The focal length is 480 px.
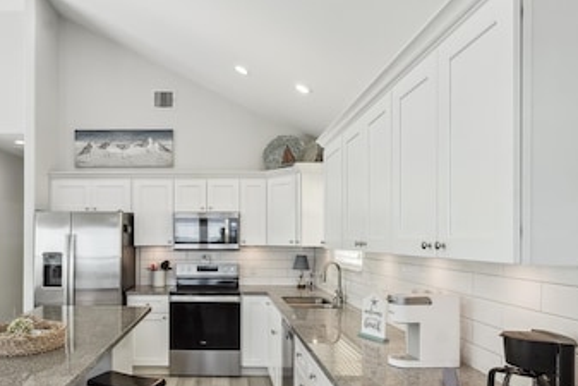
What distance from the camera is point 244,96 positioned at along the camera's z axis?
17.7ft

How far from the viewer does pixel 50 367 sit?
5.88 ft

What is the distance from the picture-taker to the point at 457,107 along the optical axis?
171cm

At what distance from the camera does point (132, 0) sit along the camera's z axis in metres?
4.18

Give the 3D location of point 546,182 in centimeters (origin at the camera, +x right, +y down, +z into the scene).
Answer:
(66, -2, 139)

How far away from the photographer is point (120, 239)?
4.73 metres

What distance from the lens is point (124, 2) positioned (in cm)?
432

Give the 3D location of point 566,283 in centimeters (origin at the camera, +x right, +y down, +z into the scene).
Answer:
(87, 30, 167)

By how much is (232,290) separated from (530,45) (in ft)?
13.5

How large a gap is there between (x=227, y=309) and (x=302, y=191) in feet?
4.77

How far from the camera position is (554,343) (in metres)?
1.43

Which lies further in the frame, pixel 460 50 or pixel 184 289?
pixel 184 289

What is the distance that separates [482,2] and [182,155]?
455 centimetres

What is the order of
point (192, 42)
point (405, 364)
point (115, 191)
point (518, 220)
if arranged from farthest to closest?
1. point (115, 191)
2. point (192, 42)
3. point (405, 364)
4. point (518, 220)

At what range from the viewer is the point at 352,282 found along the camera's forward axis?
4029mm

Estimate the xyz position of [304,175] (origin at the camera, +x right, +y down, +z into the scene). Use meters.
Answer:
(0.12, -0.16, 5.13)

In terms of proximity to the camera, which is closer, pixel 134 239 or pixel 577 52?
pixel 577 52

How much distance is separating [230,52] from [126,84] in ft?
6.87

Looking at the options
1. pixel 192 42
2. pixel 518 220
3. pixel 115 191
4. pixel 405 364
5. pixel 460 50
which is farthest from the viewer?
pixel 115 191

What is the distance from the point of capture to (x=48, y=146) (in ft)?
16.9

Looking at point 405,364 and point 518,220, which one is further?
point 405,364

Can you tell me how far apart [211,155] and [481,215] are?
4.51m

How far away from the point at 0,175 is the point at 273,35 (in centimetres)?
481
